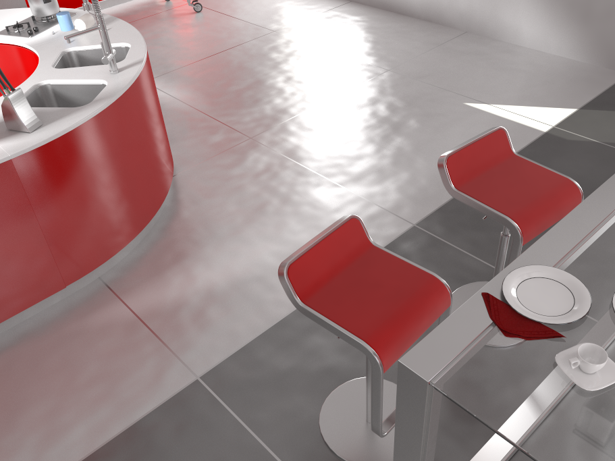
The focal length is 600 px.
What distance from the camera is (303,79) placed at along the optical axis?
199 inches

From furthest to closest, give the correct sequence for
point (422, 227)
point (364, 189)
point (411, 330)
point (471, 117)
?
1. point (471, 117)
2. point (364, 189)
3. point (422, 227)
4. point (411, 330)

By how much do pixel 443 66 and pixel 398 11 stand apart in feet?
4.50

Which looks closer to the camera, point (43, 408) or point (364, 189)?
point (43, 408)

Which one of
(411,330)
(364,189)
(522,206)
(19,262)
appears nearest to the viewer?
(411,330)

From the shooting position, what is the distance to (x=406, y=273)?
2.03 metres

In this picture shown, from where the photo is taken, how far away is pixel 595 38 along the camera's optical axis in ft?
15.7

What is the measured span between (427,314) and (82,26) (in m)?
2.89

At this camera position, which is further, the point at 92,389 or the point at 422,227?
the point at 422,227

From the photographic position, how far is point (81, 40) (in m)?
3.62

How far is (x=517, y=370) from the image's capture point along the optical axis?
4.54ft

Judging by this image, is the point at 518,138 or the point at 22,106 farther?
the point at 518,138

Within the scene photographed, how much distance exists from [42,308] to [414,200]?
2.16 meters

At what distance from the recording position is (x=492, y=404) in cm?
132

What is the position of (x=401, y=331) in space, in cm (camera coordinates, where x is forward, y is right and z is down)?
(187, 29, 31)

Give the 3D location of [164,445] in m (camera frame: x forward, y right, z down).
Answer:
(2.41, -0.58, 0.87)

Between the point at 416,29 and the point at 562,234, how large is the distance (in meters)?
4.48

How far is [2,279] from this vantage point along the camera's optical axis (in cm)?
279

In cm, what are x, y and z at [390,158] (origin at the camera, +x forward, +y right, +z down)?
(399, 55, -48)

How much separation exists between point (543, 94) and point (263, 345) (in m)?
3.08

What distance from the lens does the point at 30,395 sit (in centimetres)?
265

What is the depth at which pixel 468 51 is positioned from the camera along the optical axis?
17.3 feet

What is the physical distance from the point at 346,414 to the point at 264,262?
41.5 inches
